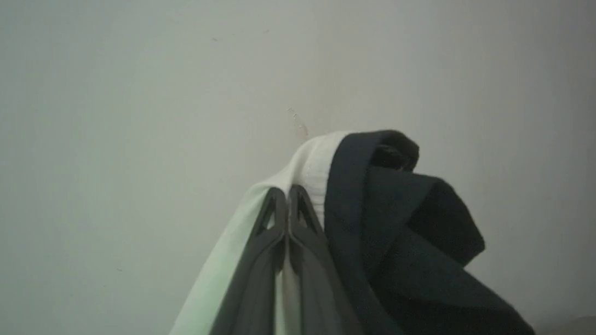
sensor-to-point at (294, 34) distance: 42.8 centimeters
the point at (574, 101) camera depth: 53.3 centimeters
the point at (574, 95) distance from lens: 53.1 centimeters
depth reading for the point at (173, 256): 42.4 centimeters
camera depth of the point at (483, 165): 50.9 centimeters
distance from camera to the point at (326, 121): 44.9 centimeters
